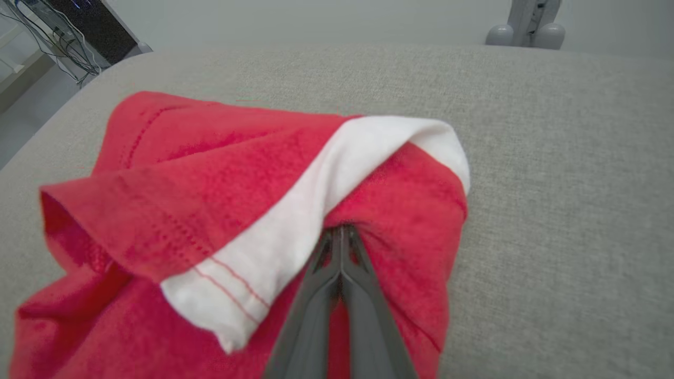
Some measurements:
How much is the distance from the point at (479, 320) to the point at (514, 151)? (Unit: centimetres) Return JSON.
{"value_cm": 9.8}
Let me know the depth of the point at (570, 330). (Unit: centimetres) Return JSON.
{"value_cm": 9.9}
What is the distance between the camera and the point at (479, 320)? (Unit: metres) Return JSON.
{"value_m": 0.110}
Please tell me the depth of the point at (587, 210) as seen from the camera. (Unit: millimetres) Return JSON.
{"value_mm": 120}
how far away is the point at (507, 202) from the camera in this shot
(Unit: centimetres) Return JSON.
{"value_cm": 13.2}
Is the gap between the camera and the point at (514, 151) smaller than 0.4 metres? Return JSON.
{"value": true}
